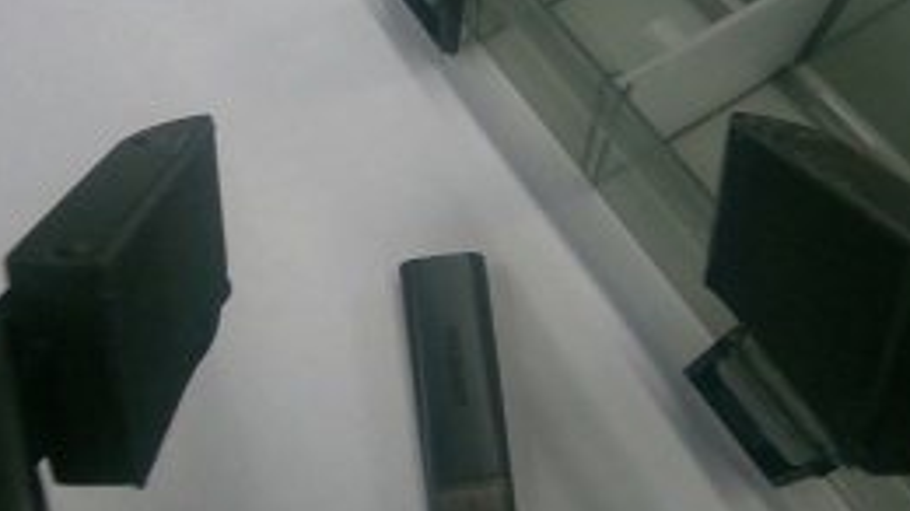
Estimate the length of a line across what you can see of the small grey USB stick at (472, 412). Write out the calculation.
Physical size ≈ 1.6 cm
Endpoints: (419, 419), (503, 408)
Apparent size = √((503 - 419)² + (419 - 408)²) = 85 px
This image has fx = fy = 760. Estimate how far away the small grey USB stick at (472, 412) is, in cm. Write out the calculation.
Depth = focal length × physical size / apparent size = 760 × 1.6 / 85 = 14.3 cm
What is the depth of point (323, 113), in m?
0.188
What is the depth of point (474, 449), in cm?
14.3
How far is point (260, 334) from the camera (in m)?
0.164
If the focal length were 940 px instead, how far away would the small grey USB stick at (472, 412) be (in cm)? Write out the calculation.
Depth = focal length × physical size / apparent size = 940 × 1.6 / 85 = 17.7 cm
